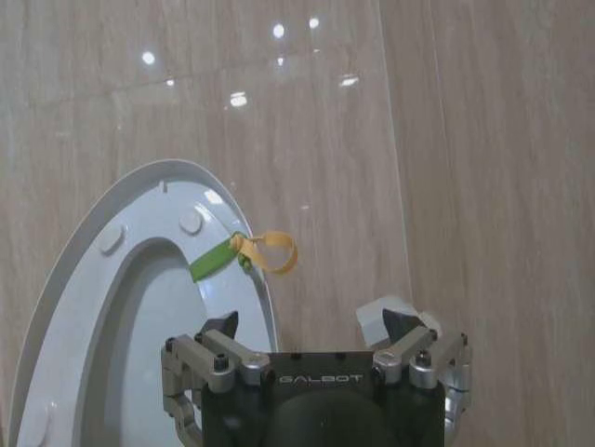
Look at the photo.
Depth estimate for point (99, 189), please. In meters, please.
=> approx. 0.746 meters
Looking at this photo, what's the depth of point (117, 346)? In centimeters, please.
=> approx. 47.0 centimeters
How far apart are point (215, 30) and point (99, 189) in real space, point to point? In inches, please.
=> approx. 16.3 inches
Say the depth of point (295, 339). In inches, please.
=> approx. 27.6 inches
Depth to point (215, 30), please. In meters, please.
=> approx. 0.748 meters
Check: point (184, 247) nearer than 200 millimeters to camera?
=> no
